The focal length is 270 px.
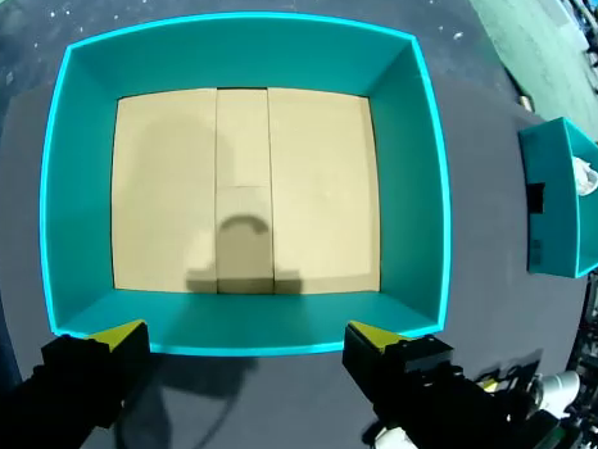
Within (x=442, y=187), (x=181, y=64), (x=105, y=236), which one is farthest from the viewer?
(x=105, y=236)

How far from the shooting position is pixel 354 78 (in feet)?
1.009

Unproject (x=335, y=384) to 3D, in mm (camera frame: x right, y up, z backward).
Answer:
(61, -233, -349)

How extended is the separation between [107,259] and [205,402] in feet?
0.804

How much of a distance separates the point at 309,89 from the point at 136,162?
249mm

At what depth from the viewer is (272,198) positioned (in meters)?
0.329

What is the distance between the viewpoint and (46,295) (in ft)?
0.522

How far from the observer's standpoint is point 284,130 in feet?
1.085

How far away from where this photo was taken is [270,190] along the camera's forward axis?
32.9 centimetres

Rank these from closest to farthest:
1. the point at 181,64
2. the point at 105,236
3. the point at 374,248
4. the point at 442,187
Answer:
the point at 442,187, the point at 181,64, the point at 105,236, the point at 374,248

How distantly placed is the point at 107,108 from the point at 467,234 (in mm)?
564

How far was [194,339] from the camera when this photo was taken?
7.69 inches

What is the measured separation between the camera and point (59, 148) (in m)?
0.177

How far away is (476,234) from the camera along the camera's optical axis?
0.394 m

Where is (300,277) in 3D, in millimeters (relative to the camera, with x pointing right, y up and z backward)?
(3, -66, -335)

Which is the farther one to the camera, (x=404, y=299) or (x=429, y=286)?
(x=404, y=299)

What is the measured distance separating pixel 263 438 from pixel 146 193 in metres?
0.407

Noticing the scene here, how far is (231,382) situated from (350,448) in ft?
0.878

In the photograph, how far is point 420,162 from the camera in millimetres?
256

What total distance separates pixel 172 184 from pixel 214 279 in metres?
0.129

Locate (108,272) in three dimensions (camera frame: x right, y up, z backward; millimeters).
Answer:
(-239, -62, -279)

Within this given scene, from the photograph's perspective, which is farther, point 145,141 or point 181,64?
point 145,141
